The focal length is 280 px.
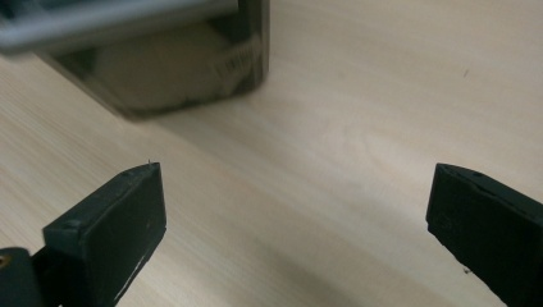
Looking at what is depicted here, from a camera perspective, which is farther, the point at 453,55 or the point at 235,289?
the point at 453,55

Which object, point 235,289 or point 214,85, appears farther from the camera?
point 214,85

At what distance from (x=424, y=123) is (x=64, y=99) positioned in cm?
28.5

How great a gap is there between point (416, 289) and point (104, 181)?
0.683ft

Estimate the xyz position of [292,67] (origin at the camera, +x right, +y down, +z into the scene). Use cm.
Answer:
(1.8, -7.1, 23.0)

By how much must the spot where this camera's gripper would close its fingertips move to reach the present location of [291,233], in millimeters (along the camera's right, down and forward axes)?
(4, 43, 58)

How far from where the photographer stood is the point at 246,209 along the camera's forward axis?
0.587ft

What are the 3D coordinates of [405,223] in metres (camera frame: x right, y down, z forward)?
(0.081, 0.042, 0.167)

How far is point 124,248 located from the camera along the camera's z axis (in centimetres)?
6.5

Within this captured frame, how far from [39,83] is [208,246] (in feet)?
0.701

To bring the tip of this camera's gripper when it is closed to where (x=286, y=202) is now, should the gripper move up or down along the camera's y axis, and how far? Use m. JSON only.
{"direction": "down", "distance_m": 0.025}

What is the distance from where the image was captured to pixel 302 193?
18.1 centimetres

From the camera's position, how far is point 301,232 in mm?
170

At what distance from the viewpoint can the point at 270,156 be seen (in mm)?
194

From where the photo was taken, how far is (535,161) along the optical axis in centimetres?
18.0

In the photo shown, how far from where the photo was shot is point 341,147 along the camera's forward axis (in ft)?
0.635

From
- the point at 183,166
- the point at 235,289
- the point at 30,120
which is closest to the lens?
the point at 235,289

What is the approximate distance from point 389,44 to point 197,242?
0.217m

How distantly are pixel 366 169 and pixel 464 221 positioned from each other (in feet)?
0.360

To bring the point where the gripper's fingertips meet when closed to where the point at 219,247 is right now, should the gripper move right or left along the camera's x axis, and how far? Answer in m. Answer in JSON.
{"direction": "left", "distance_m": 0.040}

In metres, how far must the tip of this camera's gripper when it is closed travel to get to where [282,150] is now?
0.084

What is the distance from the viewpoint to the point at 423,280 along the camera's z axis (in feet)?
0.505

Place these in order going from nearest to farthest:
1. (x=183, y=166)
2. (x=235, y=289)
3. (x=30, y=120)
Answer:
(x=235, y=289) → (x=183, y=166) → (x=30, y=120)

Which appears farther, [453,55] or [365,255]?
[453,55]

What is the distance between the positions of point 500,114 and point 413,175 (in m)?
0.085

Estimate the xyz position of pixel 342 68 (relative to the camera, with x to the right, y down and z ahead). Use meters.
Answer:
(0.058, -0.069, 0.226)

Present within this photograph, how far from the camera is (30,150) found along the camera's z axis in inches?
8.29
